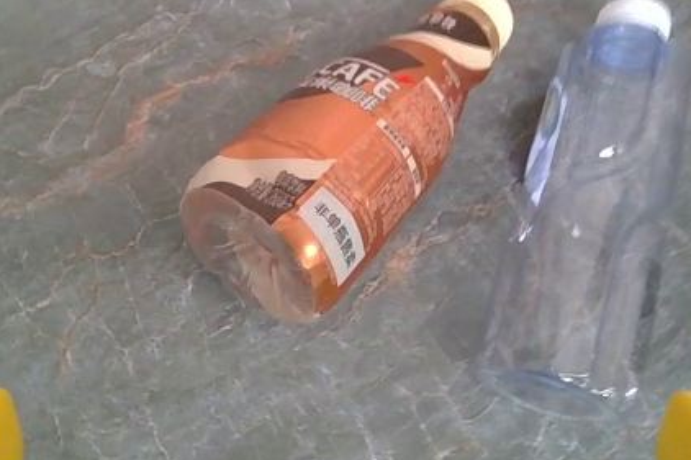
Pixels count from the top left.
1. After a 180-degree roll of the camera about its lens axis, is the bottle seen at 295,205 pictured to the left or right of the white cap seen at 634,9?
right
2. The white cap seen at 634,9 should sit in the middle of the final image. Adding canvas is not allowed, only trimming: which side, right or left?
left
